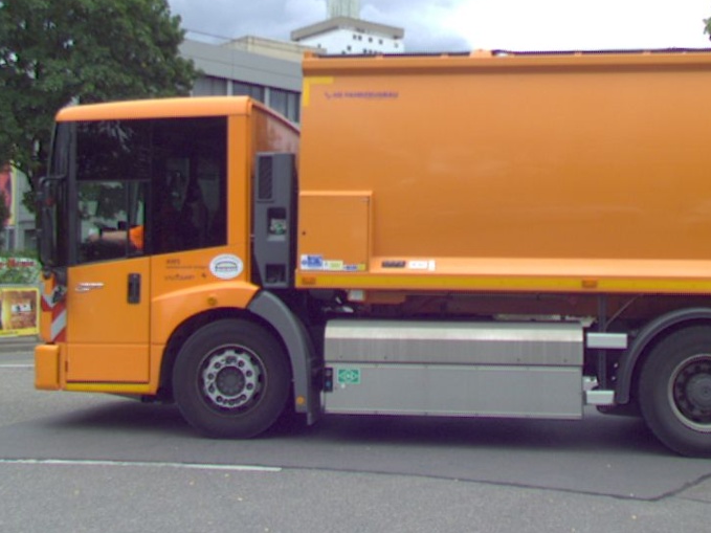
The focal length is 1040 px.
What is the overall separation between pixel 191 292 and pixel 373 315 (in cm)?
197

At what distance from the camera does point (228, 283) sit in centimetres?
881

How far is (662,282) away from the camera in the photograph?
8068mm

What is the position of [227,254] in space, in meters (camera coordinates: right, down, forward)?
(-1.07, -0.10, 8.82)

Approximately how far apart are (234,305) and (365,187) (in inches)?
92.5

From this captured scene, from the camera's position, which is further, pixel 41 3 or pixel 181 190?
pixel 41 3

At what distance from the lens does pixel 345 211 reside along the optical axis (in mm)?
8841

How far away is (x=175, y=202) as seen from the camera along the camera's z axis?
11.1 m

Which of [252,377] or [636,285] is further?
[252,377]

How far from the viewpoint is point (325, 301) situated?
8.57 metres

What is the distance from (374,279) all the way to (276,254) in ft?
2.82

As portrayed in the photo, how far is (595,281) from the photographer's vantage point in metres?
8.16

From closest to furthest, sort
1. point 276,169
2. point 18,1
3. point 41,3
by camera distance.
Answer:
point 276,169
point 18,1
point 41,3

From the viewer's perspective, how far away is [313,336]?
8725 mm

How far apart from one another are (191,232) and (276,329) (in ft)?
8.02

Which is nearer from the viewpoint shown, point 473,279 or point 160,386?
point 473,279

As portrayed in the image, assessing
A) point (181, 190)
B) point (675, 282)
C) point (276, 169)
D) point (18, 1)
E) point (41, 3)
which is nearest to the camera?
point (675, 282)

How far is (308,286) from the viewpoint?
878cm

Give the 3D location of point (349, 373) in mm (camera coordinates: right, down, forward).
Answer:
(-43, 839, 8585)

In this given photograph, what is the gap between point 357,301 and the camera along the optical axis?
948 cm

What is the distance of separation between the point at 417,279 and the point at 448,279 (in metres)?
0.25

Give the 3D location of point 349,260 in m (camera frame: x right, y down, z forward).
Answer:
(-0.05, -0.06, 8.59)

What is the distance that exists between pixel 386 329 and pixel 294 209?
6.23 feet
